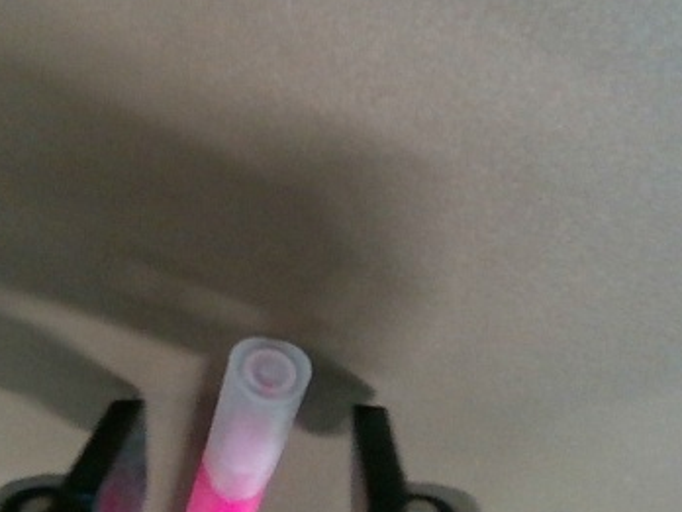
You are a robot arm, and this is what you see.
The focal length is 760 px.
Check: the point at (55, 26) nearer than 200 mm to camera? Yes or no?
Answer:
yes
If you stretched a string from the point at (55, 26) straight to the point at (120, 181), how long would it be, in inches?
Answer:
Roughly 1.1 in.
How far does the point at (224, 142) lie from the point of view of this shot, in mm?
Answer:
Roughly 112 mm from the viewpoint.
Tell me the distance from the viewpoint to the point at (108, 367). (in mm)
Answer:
It's about 149 mm away.
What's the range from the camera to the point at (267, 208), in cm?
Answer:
The depth is 12.2 cm.
